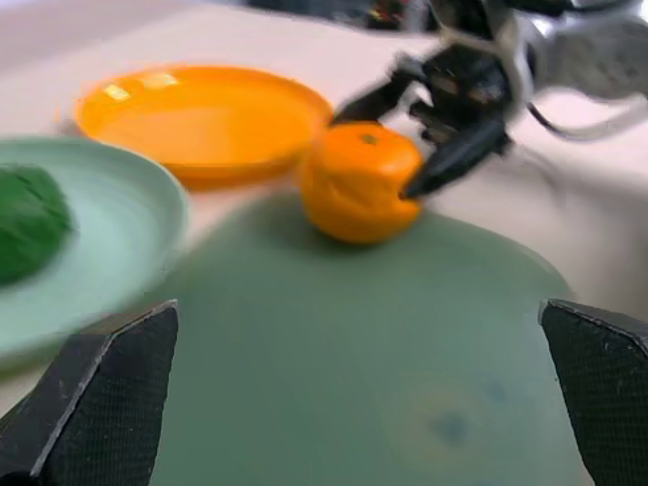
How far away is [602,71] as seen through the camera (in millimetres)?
350

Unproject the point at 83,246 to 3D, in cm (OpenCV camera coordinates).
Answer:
(-13.1, 0.2, 28.1)

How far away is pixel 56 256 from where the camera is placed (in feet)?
0.88

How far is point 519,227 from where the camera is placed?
1.083ft

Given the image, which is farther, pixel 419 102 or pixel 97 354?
pixel 419 102

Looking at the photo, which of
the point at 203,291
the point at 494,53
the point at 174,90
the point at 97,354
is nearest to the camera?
the point at 97,354

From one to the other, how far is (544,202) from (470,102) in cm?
9.1

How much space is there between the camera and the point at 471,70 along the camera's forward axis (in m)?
0.32

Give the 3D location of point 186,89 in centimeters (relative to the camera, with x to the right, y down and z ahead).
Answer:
(-12.3, -13.8, 47.3)

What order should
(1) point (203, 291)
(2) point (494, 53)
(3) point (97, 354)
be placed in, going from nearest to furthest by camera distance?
1. (3) point (97, 354)
2. (1) point (203, 291)
3. (2) point (494, 53)

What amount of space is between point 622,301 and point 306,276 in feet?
0.56

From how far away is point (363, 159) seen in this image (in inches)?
10.74

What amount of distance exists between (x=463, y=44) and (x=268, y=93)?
0.653 ft

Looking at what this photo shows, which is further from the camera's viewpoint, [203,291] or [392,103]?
[392,103]

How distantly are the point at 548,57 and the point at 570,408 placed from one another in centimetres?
30.9

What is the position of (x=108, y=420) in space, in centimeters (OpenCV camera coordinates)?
(-2.9, 2.4, 6.9)

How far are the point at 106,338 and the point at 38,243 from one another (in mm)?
200

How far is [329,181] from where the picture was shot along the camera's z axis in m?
0.28

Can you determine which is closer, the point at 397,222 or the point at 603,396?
the point at 603,396

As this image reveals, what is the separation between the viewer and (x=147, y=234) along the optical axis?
11.39 inches

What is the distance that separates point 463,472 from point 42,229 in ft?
0.70

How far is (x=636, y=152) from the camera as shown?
1.459ft

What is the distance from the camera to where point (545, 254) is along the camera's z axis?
12.21 inches
